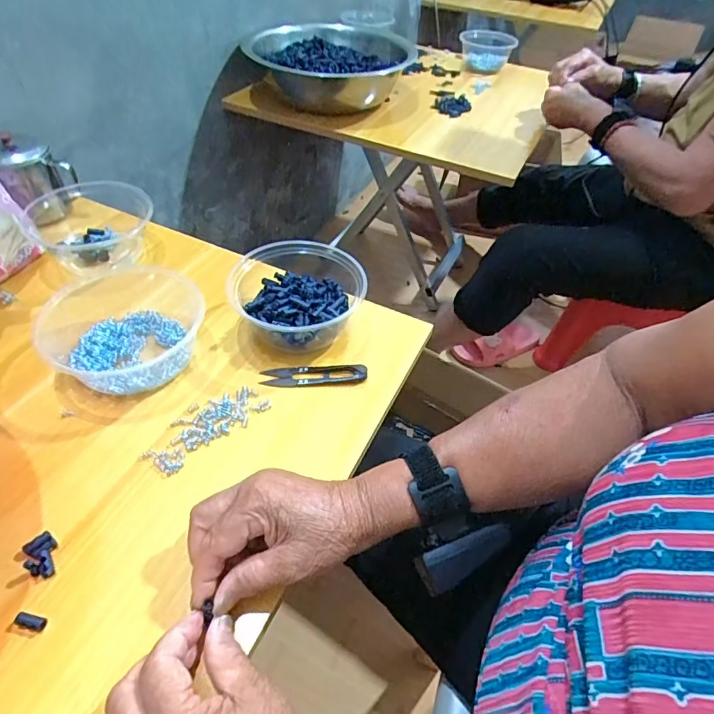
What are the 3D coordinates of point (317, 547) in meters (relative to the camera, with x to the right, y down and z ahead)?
(-0.026, 0.124, 0.305)

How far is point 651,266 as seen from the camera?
0.826m

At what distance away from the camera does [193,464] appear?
39.3cm

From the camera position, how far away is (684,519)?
7.44 inches

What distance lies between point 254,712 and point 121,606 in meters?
0.124

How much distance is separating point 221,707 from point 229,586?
65 millimetres

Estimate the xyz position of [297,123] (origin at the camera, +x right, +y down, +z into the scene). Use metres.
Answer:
(-0.108, -0.424, 0.848)

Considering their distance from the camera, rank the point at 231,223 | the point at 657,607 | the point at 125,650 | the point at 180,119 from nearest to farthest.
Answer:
1. the point at 657,607
2. the point at 125,650
3. the point at 180,119
4. the point at 231,223

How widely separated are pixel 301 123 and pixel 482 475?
2.467ft

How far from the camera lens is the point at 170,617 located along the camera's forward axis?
314mm

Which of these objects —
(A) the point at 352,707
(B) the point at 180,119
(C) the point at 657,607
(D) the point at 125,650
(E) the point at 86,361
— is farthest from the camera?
(B) the point at 180,119

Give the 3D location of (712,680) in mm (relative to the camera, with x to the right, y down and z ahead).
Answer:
(119, 108, 156)

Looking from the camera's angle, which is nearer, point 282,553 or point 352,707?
point 282,553

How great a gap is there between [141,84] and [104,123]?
0.087 meters

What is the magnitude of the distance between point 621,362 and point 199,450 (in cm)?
33.2

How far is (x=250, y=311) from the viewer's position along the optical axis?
464mm

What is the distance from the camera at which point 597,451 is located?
1.011ft

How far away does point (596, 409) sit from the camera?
12.25 inches

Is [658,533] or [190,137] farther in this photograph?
[190,137]

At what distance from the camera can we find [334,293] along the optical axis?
1.624 ft

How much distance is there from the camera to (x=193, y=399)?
0.434 meters

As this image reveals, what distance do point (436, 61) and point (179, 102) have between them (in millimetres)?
625

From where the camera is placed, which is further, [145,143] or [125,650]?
[145,143]
